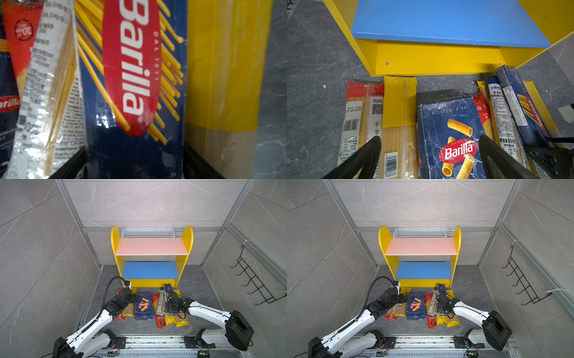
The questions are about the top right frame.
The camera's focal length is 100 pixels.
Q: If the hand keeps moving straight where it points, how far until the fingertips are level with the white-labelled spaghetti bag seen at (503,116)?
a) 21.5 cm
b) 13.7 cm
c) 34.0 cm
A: b)
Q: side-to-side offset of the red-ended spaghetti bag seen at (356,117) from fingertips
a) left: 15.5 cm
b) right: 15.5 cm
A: a)
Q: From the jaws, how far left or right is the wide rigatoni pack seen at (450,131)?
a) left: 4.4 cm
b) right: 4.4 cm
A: b)
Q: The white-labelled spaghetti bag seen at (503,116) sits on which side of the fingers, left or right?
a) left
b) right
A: b)
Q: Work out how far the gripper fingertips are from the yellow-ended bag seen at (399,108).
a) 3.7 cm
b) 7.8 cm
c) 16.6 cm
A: c)
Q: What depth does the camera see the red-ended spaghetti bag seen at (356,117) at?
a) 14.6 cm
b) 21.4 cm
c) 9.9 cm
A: b)
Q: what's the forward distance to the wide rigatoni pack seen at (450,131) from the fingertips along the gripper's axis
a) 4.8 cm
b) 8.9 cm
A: b)
